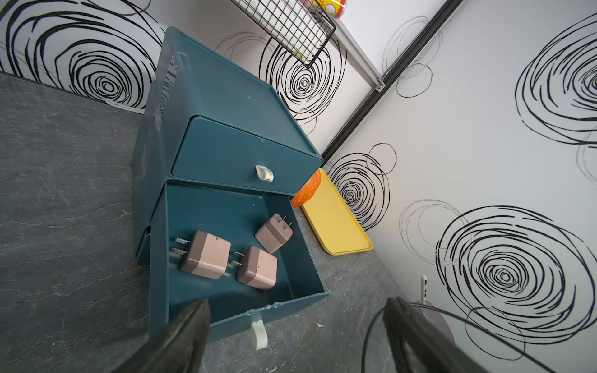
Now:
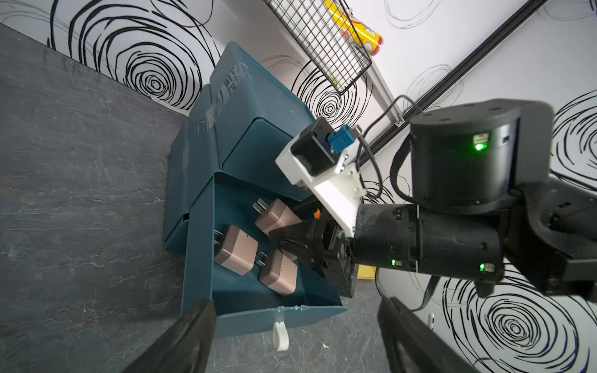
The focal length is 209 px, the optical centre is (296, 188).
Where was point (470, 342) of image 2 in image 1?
[464, 295]
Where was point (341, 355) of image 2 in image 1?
[337, 330]
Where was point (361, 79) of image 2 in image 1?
[332, 46]
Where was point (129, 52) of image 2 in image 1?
[67, 54]
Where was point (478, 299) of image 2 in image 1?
[470, 254]
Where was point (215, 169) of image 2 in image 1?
[166, 176]
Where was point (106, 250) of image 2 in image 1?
[71, 277]
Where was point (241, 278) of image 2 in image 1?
[217, 282]
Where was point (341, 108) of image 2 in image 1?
[317, 80]
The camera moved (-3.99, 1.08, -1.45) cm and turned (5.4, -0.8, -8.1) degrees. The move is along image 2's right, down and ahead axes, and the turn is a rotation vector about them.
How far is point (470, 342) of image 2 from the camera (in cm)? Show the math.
Match in image 1: (464, 295)
Lens distortion: small, but non-square pixels can throw off triangulation
Depth ≈ 58.7 cm
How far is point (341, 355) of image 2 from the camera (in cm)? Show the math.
Match in image 1: (337, 330)
Lens distortion: small, but non-square pixels can throw off triangulation
Depth ≈ 39.7 cm
